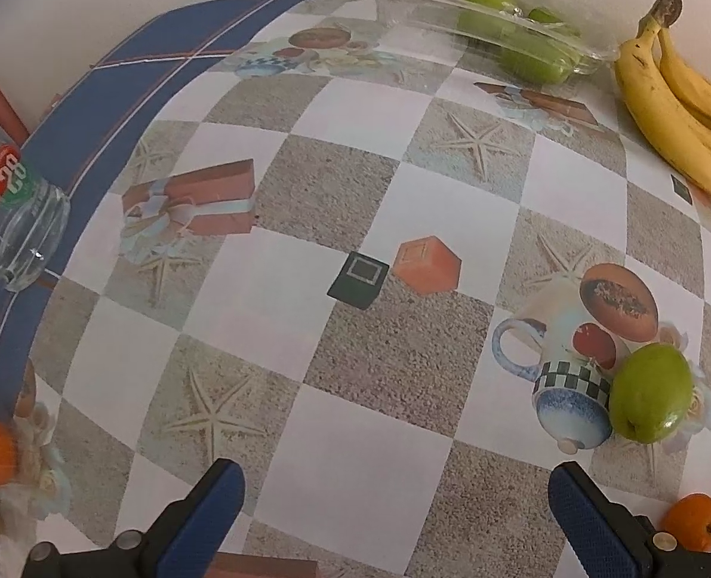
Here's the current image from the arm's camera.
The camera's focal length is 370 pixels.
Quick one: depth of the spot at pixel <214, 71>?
0.243 meters from the camera.
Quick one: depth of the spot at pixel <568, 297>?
0.157 meters from the camera.
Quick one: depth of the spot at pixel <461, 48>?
0.252 meters from the camera.
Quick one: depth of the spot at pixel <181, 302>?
0.168 meters from the camera.
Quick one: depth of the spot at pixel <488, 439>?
0.134 meters from the camera.
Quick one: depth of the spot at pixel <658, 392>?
0.105 meters from the camera.
